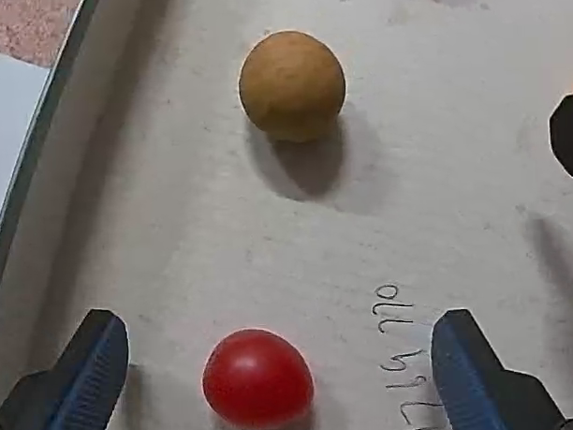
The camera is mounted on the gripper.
Would tapping the shallow white tray at (151, 208) from the left move it closer to the middle of the image?
[A] no
[B] yes
=> B
If the shallow white tray at (151, 208) were knocked straight sideways toward the farther of the photo's left and right edges, which edge would it head for, right or left?
[A] right
[B] left
=> A
